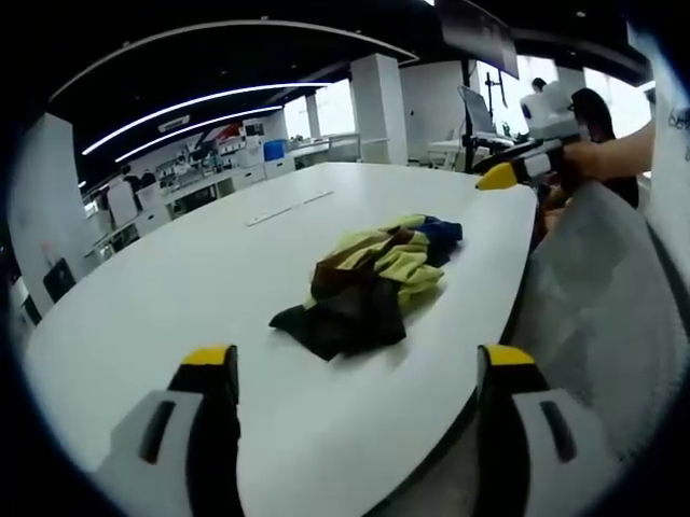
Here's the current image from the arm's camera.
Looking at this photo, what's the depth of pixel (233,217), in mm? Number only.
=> 660
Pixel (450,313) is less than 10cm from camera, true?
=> no
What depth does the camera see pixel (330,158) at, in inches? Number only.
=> 115.3
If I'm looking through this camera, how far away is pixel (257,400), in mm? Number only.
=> 164
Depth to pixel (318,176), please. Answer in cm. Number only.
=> 99.6
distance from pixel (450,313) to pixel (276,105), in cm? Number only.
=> 801.1
